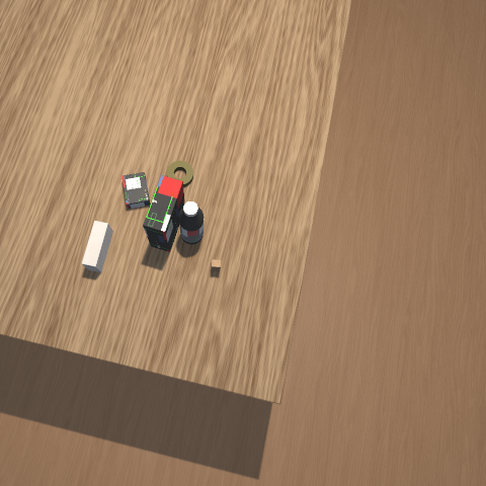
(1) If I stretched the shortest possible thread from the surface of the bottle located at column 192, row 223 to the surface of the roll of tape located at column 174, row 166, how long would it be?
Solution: 9.7 cm
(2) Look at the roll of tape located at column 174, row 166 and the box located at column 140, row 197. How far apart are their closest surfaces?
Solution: 5.5 cm
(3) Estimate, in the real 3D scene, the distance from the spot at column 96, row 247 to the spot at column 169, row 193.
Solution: 21.9 cm
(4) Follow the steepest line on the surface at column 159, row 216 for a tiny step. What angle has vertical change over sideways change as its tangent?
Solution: 0 deg
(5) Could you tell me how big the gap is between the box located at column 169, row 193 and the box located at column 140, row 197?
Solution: 3.6 cm
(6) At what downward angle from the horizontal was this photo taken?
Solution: 73 deg
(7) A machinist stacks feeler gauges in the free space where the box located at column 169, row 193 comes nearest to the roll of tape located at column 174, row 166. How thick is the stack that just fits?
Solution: 4.8 cm
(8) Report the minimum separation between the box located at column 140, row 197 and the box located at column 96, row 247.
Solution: 6.8 cm
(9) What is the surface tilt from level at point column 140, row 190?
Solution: 0 deg
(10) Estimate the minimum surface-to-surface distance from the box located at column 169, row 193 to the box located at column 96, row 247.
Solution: 10.0 cm
